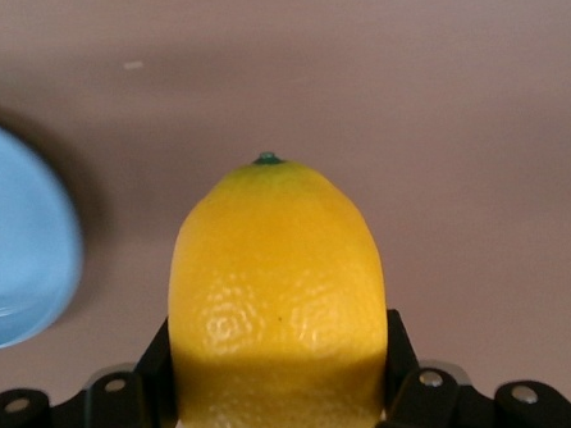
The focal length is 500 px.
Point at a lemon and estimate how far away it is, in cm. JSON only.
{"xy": [278, 324], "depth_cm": 11.3}
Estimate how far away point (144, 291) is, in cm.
40.4
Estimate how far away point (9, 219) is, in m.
0.373
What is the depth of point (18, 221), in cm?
37.3
